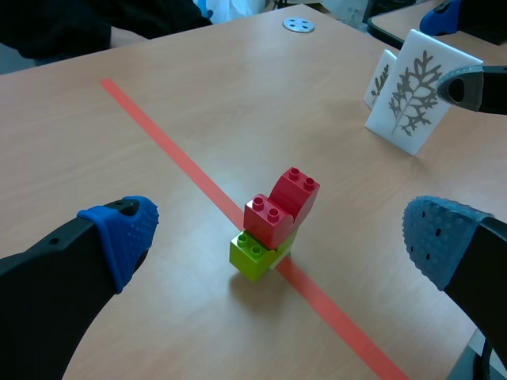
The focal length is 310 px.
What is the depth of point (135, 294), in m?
0.284
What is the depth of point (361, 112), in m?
0.487
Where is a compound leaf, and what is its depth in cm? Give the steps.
Location: (416, 104)
Opposite edges: (403, 131), (429, 56)
Apparent size = sqrt((429 - 403)**2 + (131 - 56)**2) = 79 px
Physical size ~ 10.0 cm
Distance from the camera = focal length * physical size / apparent size = 310 * 10.0 / 79 = 39.2 cm
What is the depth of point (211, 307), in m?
0.284
